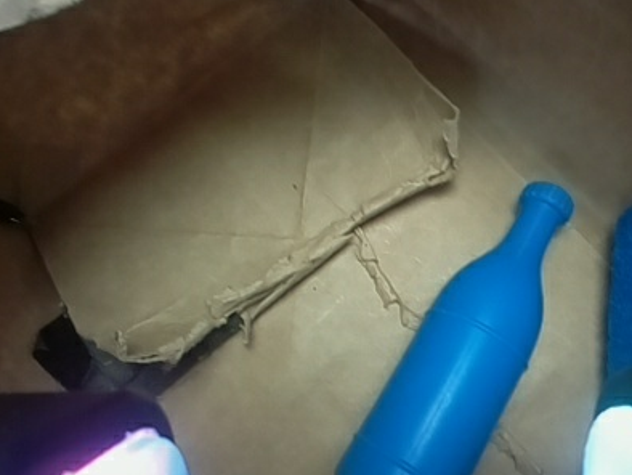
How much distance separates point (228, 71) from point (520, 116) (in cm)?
11.0

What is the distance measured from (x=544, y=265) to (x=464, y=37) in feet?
0.286

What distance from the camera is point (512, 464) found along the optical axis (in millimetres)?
158

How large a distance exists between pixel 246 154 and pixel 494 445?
13.0cm

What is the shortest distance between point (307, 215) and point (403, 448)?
0.277 feet

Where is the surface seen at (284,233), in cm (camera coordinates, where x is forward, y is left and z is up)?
(18.5, 1.1, 0.1)

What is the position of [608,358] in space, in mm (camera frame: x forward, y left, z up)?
(156, -91, -38)

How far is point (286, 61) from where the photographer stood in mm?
201

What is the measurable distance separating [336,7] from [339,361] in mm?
132

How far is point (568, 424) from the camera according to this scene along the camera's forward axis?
0.158 m

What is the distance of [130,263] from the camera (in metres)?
0.191

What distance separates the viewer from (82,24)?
0.174 m

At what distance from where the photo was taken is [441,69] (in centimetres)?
19.1

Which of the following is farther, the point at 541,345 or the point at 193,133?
the point at 193,133

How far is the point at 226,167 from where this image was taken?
19.5 centimetres

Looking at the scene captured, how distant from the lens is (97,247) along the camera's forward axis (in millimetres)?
195

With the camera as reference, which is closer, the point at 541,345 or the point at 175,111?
the point at 541,345

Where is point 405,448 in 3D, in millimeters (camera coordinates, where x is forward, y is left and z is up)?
(133, -22, -54)

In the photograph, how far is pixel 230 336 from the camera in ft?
0.590

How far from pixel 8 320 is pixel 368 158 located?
0.129 m
